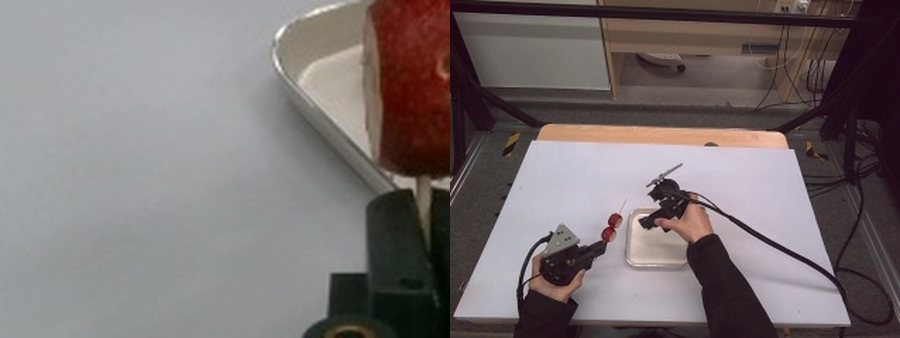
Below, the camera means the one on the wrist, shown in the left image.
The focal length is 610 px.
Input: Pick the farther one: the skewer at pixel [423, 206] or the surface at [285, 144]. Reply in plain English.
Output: Farther: the surface at [285, 144]
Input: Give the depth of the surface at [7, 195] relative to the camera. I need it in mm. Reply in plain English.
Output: 201 millimeters or so.
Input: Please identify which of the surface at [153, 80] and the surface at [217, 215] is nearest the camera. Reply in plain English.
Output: The surface at [217, 215].
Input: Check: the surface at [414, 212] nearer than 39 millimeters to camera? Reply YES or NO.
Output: NO
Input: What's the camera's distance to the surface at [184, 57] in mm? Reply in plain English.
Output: About 246 millimeters from the camera.
